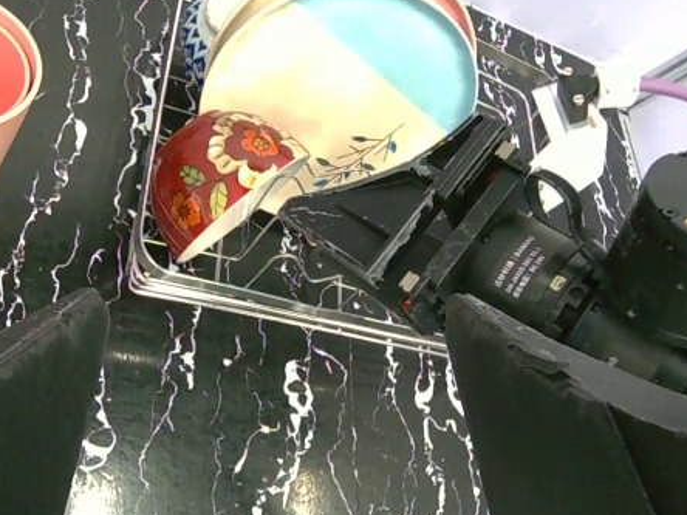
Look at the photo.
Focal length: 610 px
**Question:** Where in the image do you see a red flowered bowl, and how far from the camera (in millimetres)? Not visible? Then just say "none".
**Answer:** x=215, y=173, 351 mm

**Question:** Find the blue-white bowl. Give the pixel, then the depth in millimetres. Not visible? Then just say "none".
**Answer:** x=205, y=11, 440 mm

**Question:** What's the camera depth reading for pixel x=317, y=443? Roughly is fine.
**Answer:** 477 mm

